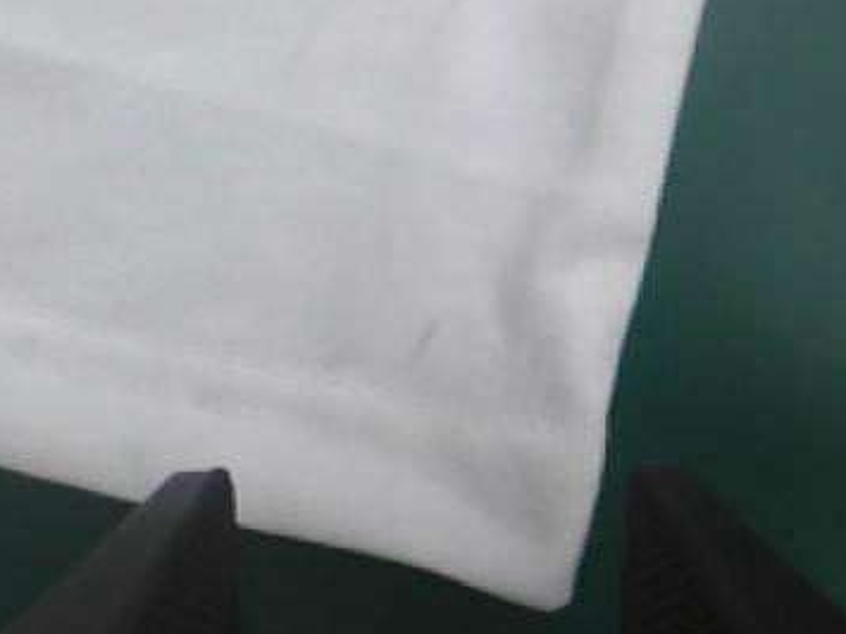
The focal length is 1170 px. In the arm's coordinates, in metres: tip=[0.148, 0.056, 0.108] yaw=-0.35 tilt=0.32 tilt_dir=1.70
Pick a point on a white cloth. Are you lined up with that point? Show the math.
White cloth: pixel (151, 103)
Spot straight below the gripper: (456, 474)
Error right in the picture ≈ -0.042 m
Error up in the picture ≈ 0.048 m
Picture right, in the arm's axes = (cos(yaw), sin(yaw)) = (cos(-0.35), sin(-0.35)) = (0.939, -0.343)
Picture up, in the arm's axes = (-sin(yaw), cos(yaw)) = (0.343, 0.939)
Move = error right × picture right + error up × picture up = -0.042 × (0.939, -0.343) + 0.048 × (0.343, 0.939) = (-0.023, 0.059) m
Target = tip + move = (0.148, 0.056) + (-0.023, 0.059) = (0.125, 0.115) m
Distance to move = √((-0.023)² + 0.059²) = 0.063 m
Lined up (within 0.02 m)? 0.063 ≥ 0.02, so no
